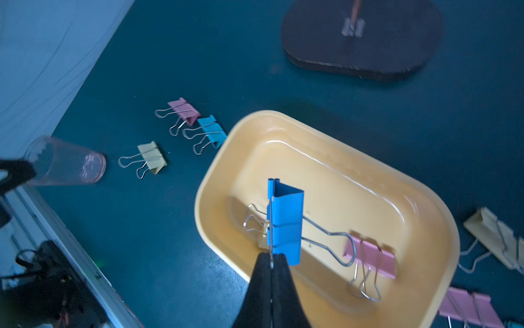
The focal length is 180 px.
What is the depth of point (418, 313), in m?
0.162
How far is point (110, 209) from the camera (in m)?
0.340
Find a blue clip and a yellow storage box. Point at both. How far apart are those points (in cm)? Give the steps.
Blue clip: pixel (284, 221), depth ≈ 13.1 cm
Yellow storage box: pixel (340, 182), depth ≈ 24.9 cm
Difference in the image plane ≈ 8.8 cm
Depth difference = 24.9 − 13.1 = 11.8 cm
Straight-line distance = √(difference in the image plane² + depth difference²) = √(8.8² + 11.8²) = 14.7 cm
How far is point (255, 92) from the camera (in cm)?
31.4
